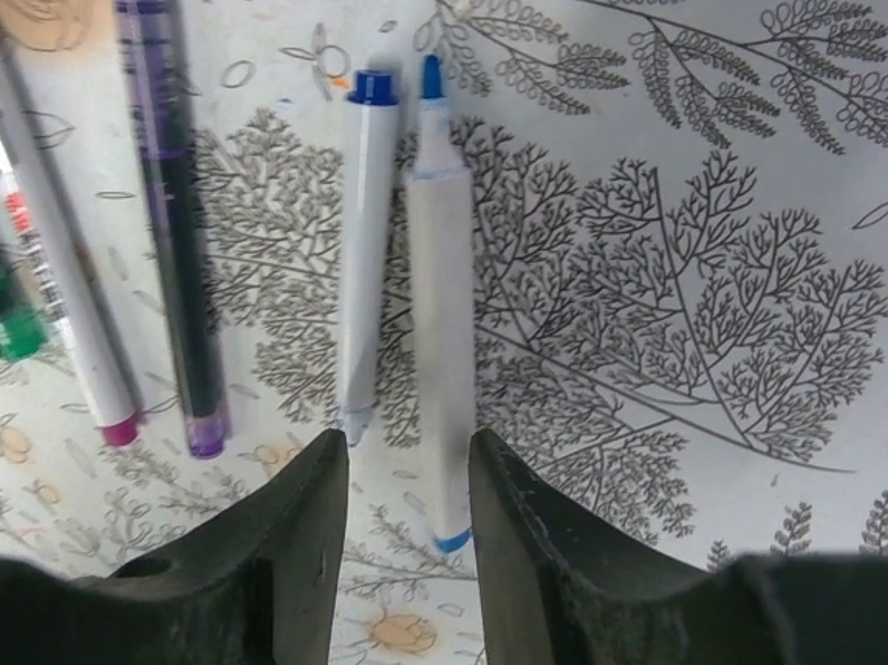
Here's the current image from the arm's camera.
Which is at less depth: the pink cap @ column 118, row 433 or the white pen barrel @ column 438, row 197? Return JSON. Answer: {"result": "white pen barrel"}
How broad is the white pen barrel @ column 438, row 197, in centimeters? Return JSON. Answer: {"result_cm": 1.3}
